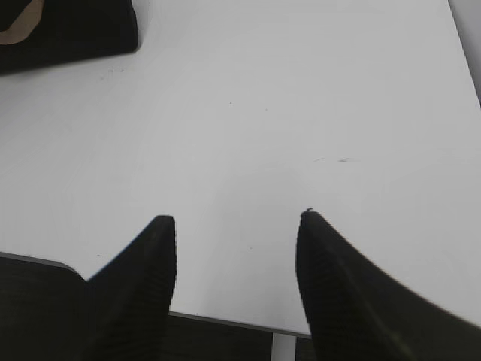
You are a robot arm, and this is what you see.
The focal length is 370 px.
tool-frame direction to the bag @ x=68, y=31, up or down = up
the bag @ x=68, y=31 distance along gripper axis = 339 mm
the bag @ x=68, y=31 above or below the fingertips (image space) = above
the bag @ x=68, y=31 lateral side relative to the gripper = left
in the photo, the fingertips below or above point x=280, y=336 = above
